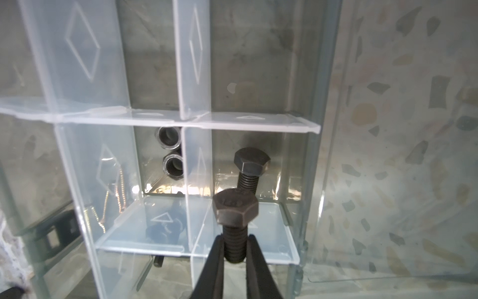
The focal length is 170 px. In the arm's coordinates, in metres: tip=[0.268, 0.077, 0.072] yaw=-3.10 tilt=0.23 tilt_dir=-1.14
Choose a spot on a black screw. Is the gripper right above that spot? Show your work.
Black screw: at (235, 209)
Where the gripper would land: (234, 245)
Gap right in the image ≈ 0.002 m
Gap up in the image ≈ 0.027 m
Image right, in the arm's axes = (cos(yaw), sin(yaw)) = (cos(-3.10), sin(-3.10)) = (-0.999, -0.042)
Image up, in the arm's axes = (-sin(yaw), cos(yaw)) = (0.042, -0.999)
Move = gap right × image right + gap up × image up = 0.002 × (-0.999, -0.042) + 0.027 × (0.042, -0.999) = (-0.001, -0.027) m
Target = tip + move = (0.268, 0.077) + (-0.001, -0.027) = (0.267, 0.050) m
Distance to move = √((-0.001)² + (-0.027)²) = 0.027 m
Lined up (within 0.02 m)? 0.027 ≥ 0.02, so no
